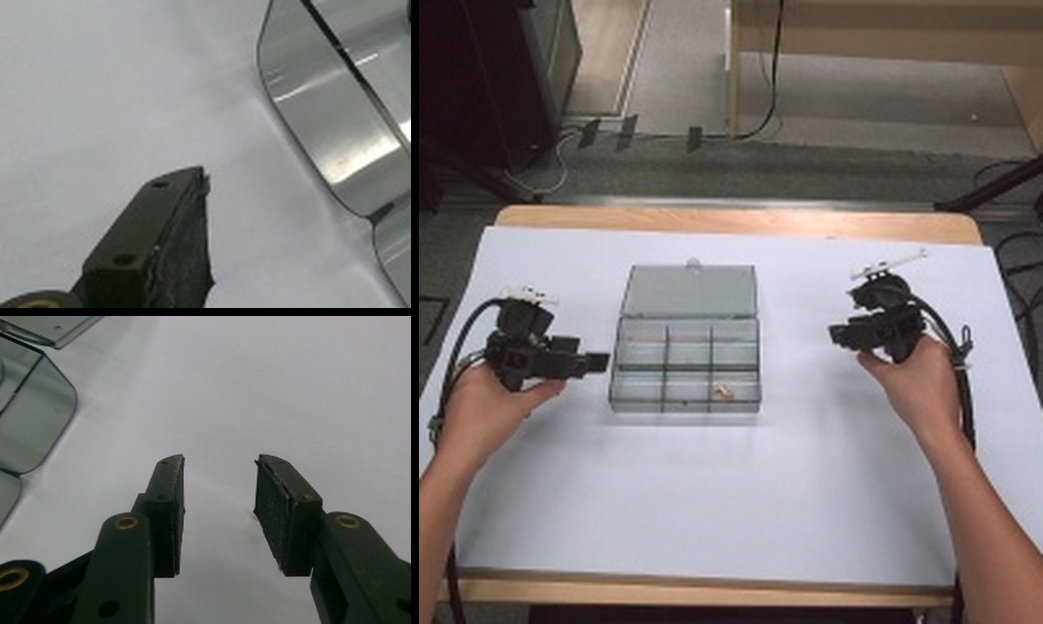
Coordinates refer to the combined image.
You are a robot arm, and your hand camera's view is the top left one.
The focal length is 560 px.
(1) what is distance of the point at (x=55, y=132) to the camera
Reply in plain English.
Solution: Along the camera's viewing axis, the point at (x=55, y=132) is 6 in out.
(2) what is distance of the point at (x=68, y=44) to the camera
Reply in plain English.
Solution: Along the camera's viewing axis, the point at (x=68, y=44) is 7 in out.
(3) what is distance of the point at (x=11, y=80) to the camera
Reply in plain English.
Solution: Along the camera's viewing axis, the point at (x=11, y=80) is 6 in out.
